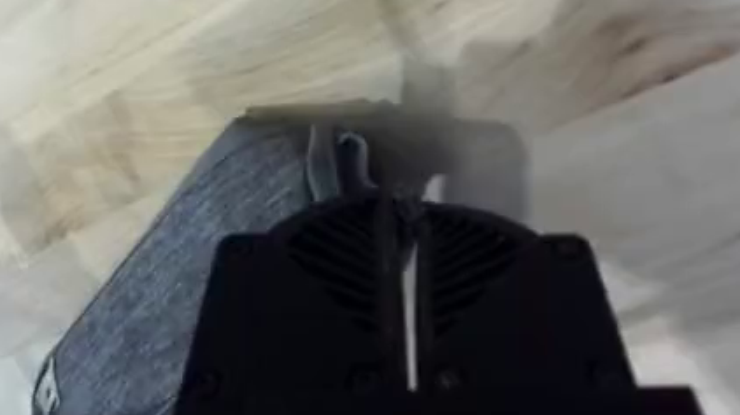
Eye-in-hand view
Of the spot at pixel column 693, row 363 and the spot at pixel column 69, row 156, the one in front from the camera's view is the spot at pixel column 693, row 363.
The distance of the spot at pixel column 707, row 39 from the spot at pixel column 656, row 18 is about 0.7in.
The spot at pixel column 44, row 260 appears at a camera distance of 13.3in.
The estimated depth of the spot at pixel column 707, row 39 from the camera is 7.6in.
